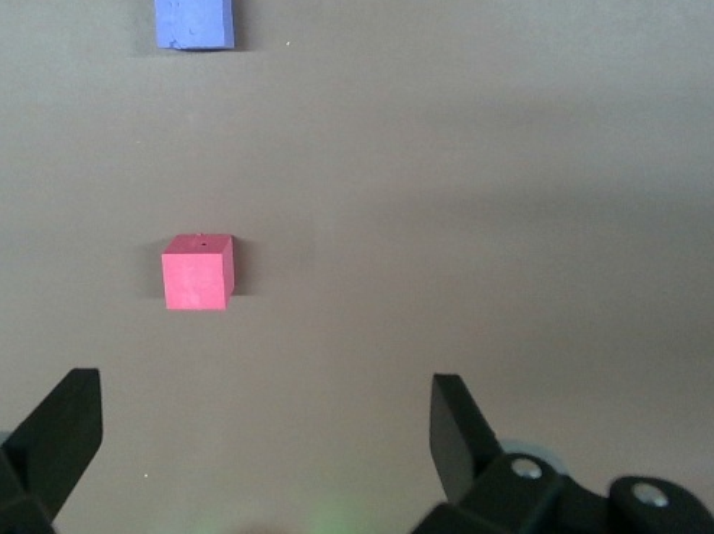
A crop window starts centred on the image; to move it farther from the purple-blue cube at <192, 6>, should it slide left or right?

right

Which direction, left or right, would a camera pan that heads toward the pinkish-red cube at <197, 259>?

left

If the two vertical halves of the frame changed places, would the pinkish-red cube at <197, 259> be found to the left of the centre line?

no

